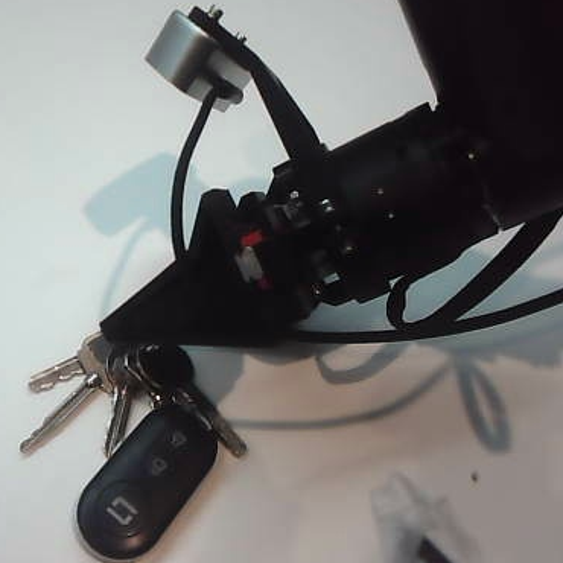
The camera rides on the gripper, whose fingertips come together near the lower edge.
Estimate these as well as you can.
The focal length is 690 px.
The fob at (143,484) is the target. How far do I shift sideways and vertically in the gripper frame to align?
0.4in left / 5.0in down
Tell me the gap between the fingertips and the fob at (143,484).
roughly 7.2in
